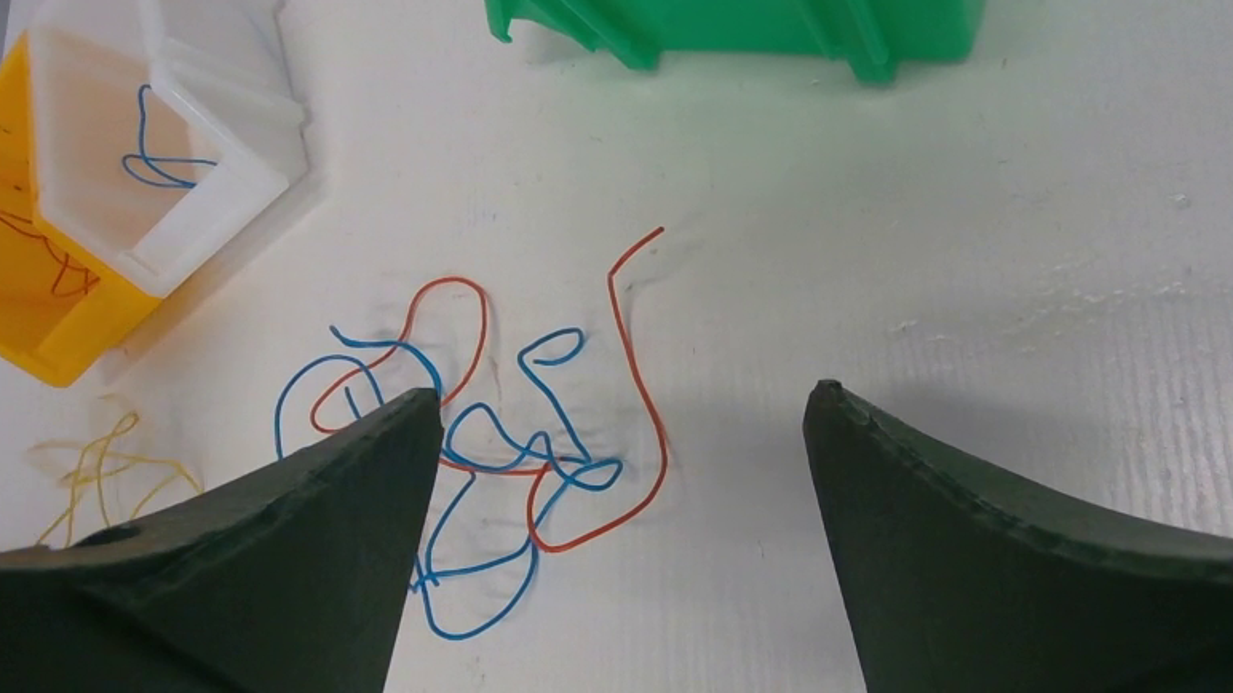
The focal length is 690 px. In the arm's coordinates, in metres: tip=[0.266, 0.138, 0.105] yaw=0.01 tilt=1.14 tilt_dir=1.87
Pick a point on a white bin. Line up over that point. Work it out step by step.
White bin: at (155, 15)
Spot straight below the gripper: (772, 413)
Error right in the image ≈ -0.264 m
Error up in the image ≈ 0.189 m
Image right, in the arm's axes = (cos(yaw), sin(yaw)) = (cos(0.01), sin(0.01)) = (1.000, 0.010)
Image up, in the arm's axes = (-sin(yaw), cos(yaw)) = (-0.010, 1.000)
Move = error right × image right + error up × image up = -0.264 × (1.000, 0.010) + 0.189 × (-0.010, 1.000) = (-0.266, 0.186) m
New position = tip + move = (0.266, 0.138) + (-0.266, 0.186) = (0.000, 0.324) m
Distance to move = √((-0.266)² + 0.186²) = 0.325 m
Lined up to begin with (within 0.02 m)? 0.325 ≥ 0.02, so no
